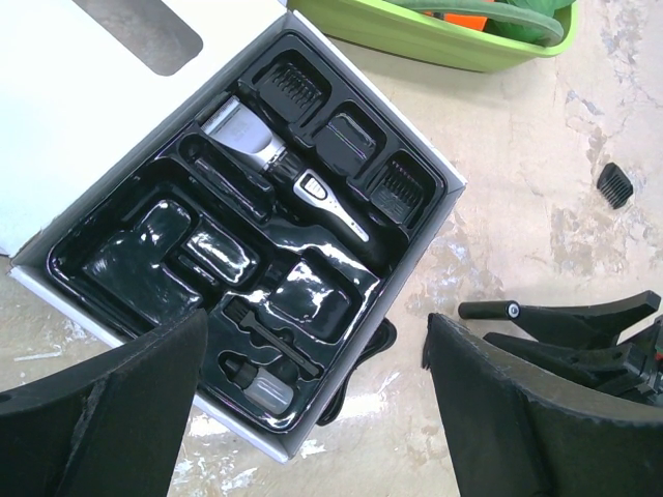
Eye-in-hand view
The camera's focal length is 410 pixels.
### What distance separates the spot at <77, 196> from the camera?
242 millimeters

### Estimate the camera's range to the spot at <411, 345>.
387 millimeters

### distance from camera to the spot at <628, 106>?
580 millimeters

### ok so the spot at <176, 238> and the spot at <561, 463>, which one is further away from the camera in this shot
the spot at <176, 238>

